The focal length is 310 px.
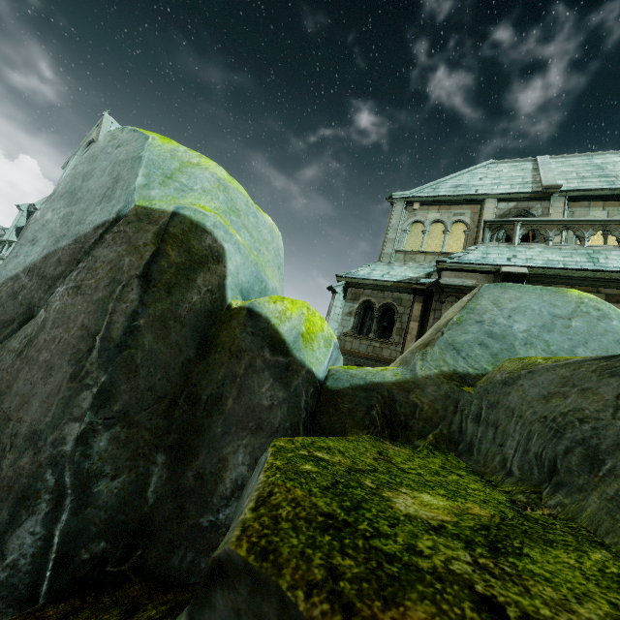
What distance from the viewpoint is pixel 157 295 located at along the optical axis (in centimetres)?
204

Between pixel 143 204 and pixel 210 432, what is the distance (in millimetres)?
1773

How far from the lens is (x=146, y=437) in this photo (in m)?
1.88

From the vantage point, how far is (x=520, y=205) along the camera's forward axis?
14242mm

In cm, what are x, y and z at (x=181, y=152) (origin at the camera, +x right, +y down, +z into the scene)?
(-119, -145, 286)

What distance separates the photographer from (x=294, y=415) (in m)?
2.12

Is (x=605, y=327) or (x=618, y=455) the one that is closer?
(x=618, y=455)

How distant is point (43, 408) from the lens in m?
1.66

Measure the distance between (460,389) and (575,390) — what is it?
0.86m

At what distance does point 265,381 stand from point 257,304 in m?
0.67

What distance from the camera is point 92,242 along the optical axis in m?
2.40

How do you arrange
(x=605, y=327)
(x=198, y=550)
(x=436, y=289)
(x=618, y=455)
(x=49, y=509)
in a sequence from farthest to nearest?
(x=436, y=289) > (x=605, y=327) > (x=198, y=550) > (x=49, y=509) > (x=618, y=455)

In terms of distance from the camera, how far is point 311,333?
250 centimetres

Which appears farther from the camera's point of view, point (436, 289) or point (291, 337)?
point (436, 289)

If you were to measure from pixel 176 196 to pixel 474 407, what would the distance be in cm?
271

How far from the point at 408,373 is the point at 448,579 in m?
1.95

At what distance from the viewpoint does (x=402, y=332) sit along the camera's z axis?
1355 centimetres

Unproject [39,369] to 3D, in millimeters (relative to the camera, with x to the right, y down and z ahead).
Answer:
(-1575, 346, 1803)

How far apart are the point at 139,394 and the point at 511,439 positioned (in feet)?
6.67

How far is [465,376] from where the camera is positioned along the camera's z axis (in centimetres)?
222

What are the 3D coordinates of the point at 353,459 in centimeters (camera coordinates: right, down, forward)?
(19, 64, 133)

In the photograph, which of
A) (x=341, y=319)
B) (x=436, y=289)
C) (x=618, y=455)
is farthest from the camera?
(x=341, y=319)

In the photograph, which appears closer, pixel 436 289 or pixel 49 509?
pixel 49 509
